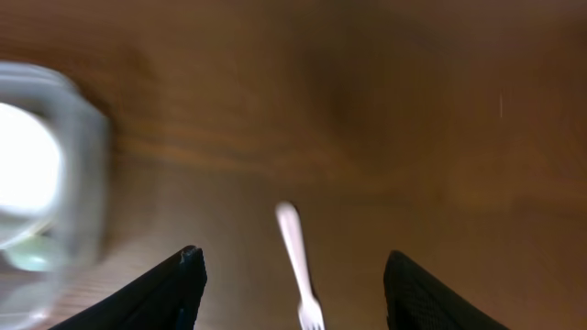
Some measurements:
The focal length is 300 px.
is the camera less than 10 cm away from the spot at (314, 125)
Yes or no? No
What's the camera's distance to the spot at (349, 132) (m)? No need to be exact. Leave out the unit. 0.35
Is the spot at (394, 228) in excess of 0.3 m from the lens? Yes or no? Yes
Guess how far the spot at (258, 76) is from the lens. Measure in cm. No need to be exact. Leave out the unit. 34
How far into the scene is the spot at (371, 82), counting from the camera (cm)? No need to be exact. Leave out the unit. 36
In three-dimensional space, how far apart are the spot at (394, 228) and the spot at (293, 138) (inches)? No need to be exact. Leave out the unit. 6
